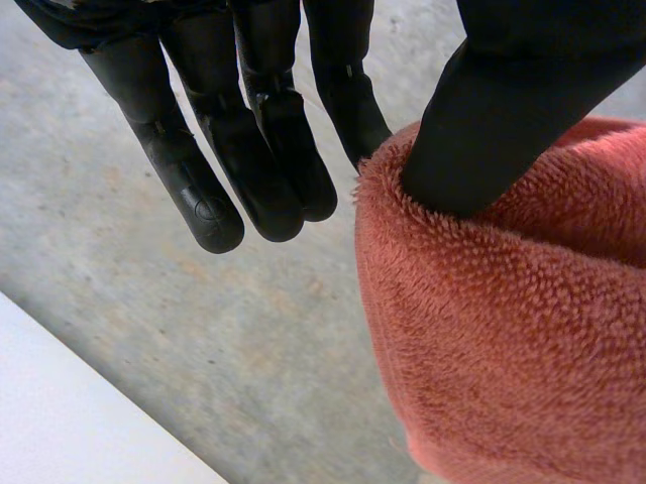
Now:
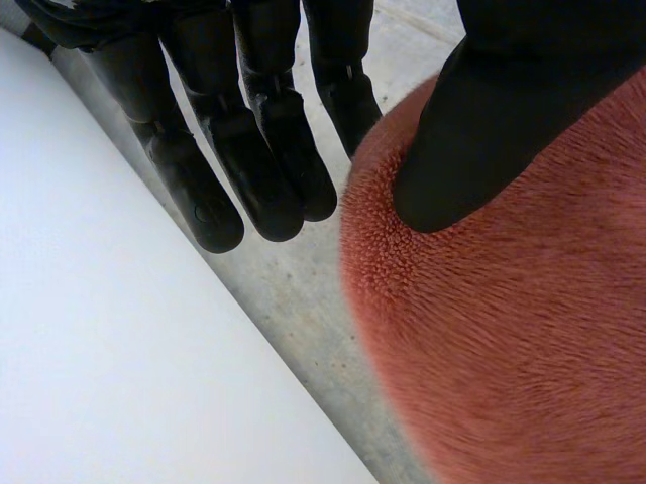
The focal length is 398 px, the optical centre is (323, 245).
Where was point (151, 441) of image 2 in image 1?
out of view
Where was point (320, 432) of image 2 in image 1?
[135, 426]
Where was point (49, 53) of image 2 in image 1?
out of view
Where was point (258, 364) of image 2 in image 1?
[60, 376]
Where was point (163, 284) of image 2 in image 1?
out of view
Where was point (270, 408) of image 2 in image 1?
[75, 419]
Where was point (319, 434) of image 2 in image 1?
[134, 428]
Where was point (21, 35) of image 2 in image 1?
out of view
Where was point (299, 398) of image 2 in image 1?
[110, 400]
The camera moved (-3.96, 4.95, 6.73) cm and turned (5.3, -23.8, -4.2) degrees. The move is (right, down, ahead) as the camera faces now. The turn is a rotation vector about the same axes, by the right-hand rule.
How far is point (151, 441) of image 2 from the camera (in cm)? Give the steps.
Match in image 1: out of view, so can't triangulate
Estimated depth ~ 33.6 cm
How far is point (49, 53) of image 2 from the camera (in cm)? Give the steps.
Match in image 1: out of view, so can't triangulate
Estimated depth ~ 104.5 cm
